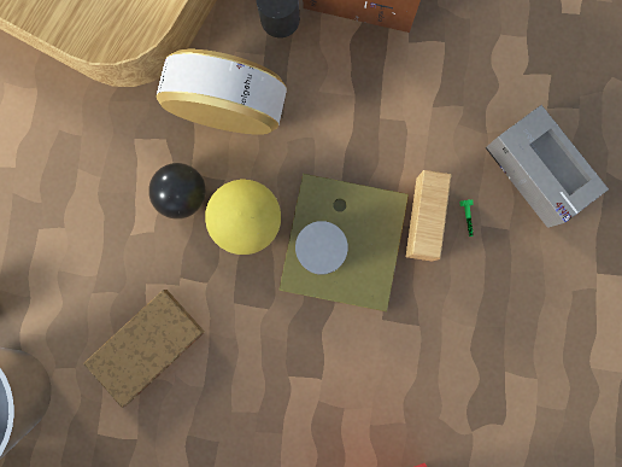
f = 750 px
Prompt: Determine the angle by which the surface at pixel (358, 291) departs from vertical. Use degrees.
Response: 90

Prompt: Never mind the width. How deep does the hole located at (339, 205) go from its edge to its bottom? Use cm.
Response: 0.7

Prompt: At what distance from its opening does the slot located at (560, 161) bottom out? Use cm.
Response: 0.8

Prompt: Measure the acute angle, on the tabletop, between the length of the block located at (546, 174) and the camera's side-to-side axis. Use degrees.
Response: 54

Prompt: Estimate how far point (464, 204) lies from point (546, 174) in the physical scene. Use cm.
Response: 6.2

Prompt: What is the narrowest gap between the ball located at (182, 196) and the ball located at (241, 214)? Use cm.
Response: 0.6

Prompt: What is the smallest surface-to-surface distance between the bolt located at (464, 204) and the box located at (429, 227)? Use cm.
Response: 1.4

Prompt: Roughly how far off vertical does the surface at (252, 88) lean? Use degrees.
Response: 54

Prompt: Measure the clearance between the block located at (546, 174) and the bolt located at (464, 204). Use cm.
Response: 3.2

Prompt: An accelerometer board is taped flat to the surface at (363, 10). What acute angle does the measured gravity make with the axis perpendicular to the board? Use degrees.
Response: 90

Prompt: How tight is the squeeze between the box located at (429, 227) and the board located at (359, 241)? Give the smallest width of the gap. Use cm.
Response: 0.5

